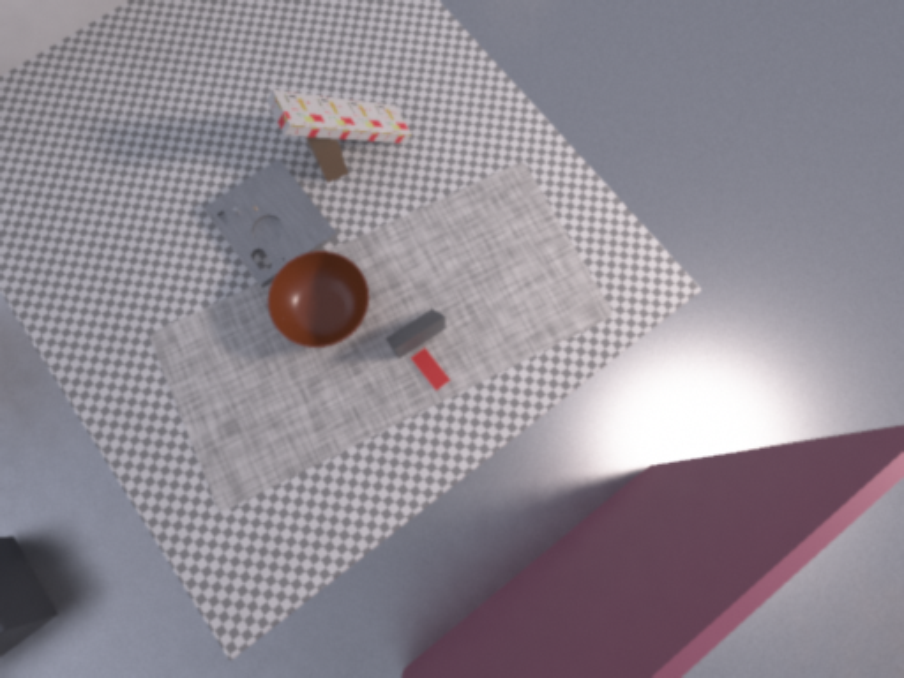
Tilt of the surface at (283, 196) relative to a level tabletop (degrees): 0 degrees
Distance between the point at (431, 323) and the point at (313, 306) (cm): 20.1 centimeters
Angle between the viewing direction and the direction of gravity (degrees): 14 degrees
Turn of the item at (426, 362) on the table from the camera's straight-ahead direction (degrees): 37 degrees
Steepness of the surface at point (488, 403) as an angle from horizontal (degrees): 0 degrees
